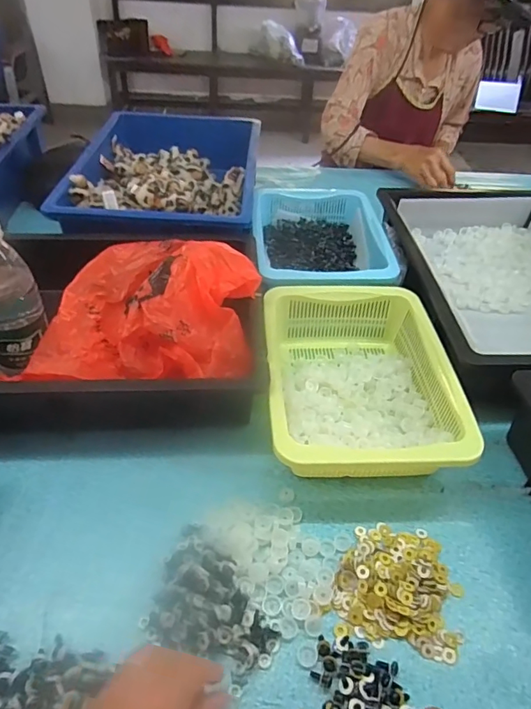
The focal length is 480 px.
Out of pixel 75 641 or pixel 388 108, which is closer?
pixel 75 641

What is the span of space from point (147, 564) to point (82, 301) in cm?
30.9

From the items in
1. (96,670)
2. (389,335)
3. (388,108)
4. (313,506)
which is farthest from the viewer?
(388,108)

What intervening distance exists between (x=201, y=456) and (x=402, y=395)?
0.827 feet

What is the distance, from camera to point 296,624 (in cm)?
40.9

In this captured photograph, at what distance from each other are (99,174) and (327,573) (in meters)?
0.82

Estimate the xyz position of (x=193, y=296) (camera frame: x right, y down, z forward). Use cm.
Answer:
(-8.4, -6.8, 56.7)

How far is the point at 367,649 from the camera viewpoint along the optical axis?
1.309 ft

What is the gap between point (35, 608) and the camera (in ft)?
1.36

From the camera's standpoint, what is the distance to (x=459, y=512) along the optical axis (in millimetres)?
500

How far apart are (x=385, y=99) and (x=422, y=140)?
0.18m

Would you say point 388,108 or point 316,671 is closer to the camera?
point 316,671

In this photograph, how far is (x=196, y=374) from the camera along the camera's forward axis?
535 millimetres

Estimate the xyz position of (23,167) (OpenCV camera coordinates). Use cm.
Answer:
(-49.4, -38.3, 98.9)

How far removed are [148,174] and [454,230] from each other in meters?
0.58

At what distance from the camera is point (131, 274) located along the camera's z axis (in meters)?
0.65

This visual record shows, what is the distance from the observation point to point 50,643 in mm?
389

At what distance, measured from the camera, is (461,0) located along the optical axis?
1059mm

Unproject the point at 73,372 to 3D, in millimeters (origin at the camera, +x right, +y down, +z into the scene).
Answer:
(-204, 19, 512)

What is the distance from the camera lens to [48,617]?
0.41 metres

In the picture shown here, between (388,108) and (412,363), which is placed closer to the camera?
(412,363)

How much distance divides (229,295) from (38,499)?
1.005ft

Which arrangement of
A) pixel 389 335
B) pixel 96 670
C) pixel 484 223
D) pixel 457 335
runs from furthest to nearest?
1. pixel 484 223
2. pixel 389 335
3. pixel 457 335
4. pixel 96 670
